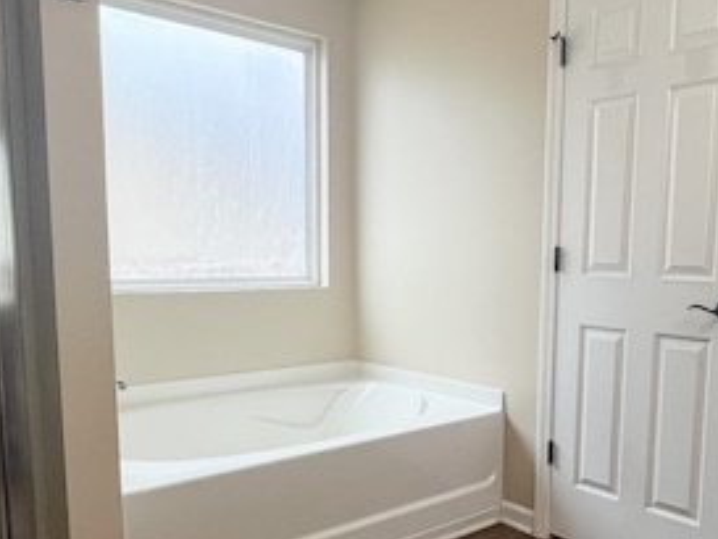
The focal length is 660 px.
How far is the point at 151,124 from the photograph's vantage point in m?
2.91

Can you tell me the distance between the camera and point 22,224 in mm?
1865

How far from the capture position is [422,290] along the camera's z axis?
2933 millimetres

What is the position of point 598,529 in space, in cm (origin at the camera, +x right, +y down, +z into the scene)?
(86, 93, 219)

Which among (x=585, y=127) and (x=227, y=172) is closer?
(x=585, y=127)

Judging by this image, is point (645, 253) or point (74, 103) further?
point (645, 253)

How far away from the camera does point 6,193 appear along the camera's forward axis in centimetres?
192

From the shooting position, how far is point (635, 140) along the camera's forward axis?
207 cm

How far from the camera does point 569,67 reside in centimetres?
227

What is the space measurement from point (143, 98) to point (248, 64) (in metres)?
0.50

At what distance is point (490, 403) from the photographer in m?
2.58

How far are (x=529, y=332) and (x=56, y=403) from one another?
1.57 meters

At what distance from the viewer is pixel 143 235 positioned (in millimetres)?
2893

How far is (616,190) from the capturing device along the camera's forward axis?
2119 millimetres

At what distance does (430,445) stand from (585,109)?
4.25 feet

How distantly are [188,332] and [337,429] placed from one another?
2.52 ft

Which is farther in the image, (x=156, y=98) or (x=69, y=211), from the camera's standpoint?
(x=156, y=98)

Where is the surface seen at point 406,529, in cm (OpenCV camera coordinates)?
(19, 94, 229)

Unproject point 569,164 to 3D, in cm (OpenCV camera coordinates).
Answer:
(75, -36, 227)

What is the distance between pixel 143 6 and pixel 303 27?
67cm

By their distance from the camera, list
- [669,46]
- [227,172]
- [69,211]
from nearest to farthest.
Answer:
[69,211]
[669,46]
[227,172]

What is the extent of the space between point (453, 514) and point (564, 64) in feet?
5.50

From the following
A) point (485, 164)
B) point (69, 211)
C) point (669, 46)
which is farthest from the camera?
point (485, 164)
